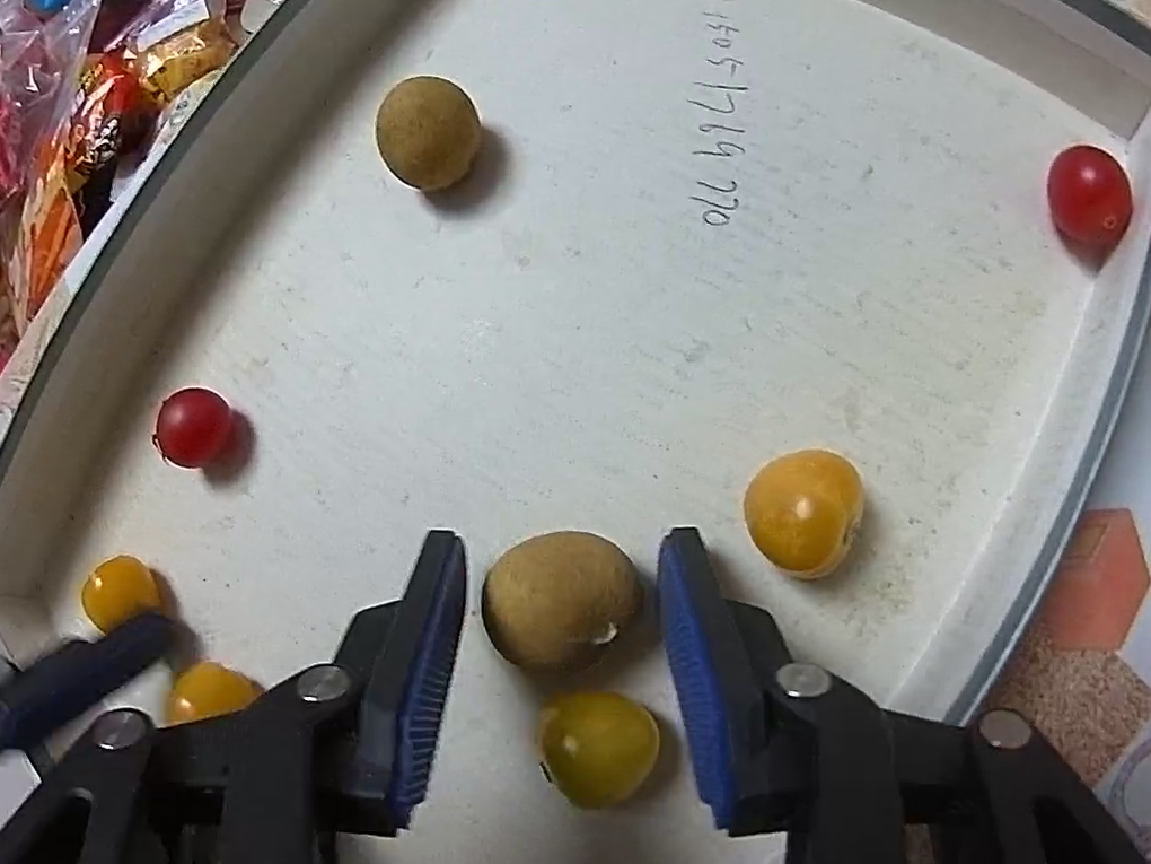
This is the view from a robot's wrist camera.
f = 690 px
Q: Before the grasp: does the tan round fruit @ <560, 596> fit within a 6 centimeters grip aperture?
A: yes
Q: Which of the tray or the tan round fruit @ <560, 596> is the shorter distance from the camera?
A: the tan round fruit
Q: Along the viewing direction, how far away is the red tomato @ <1086, 184> (centimetres)?
A: 10.9 centimeters
